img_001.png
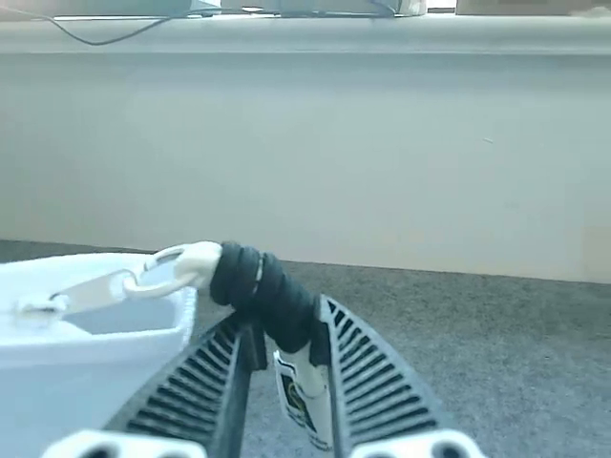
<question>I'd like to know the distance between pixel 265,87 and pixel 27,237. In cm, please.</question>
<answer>Roughly 39.3 cm.</answer>
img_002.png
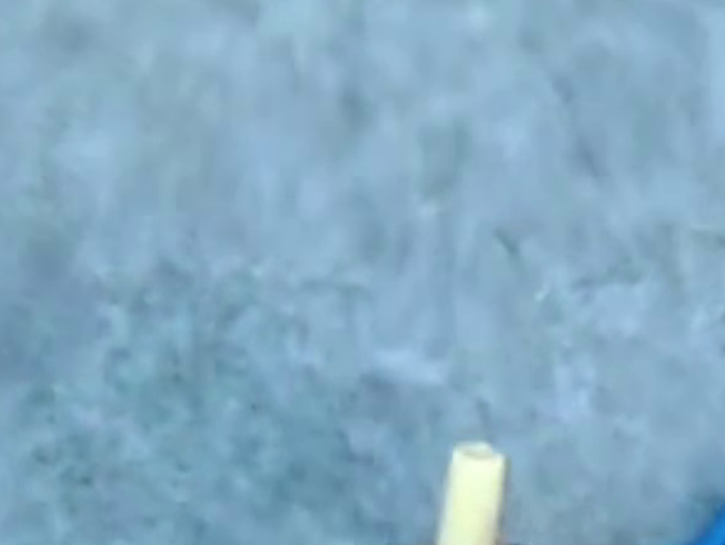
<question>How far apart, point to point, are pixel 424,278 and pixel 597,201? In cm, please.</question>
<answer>Estimated: 2.1 cm.</answer>
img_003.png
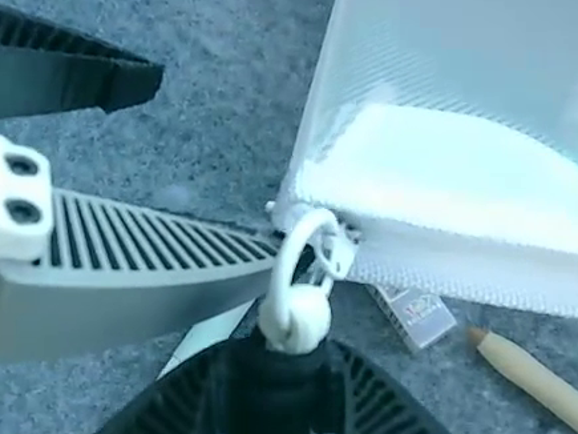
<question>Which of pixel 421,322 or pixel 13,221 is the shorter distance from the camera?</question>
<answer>Pixel 13,221 is closer.</answer>
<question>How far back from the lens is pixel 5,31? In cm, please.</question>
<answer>About 13.6 cm from the camera.</answer>
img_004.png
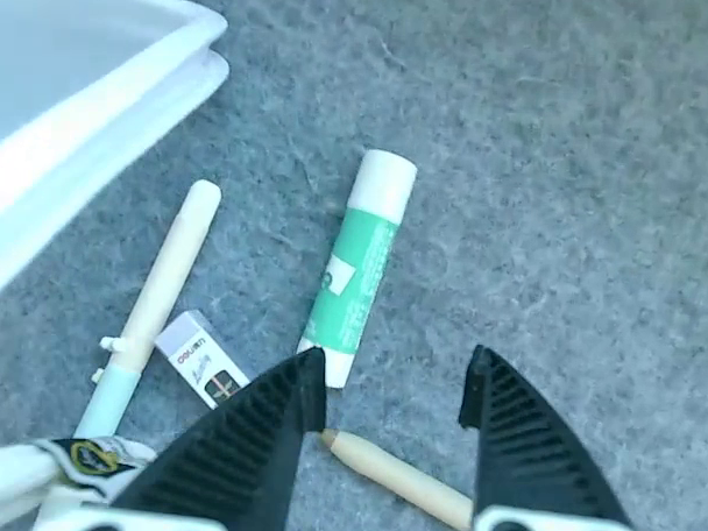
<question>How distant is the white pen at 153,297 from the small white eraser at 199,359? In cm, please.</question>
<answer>2.8 cm or so.</answer>
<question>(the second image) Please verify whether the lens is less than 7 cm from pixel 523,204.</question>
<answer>no</answer>
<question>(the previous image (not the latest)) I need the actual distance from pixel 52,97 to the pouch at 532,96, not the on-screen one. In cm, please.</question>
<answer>Looks like 16.1 cm.</answer>
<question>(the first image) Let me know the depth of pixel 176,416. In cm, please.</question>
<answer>8.5 cm or so.</answer>
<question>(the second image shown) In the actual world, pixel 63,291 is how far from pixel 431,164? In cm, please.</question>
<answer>Close to 4.2 cm.</answer>
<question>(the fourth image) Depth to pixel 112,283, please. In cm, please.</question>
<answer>Its depth is about 19.7 cm.</answer>
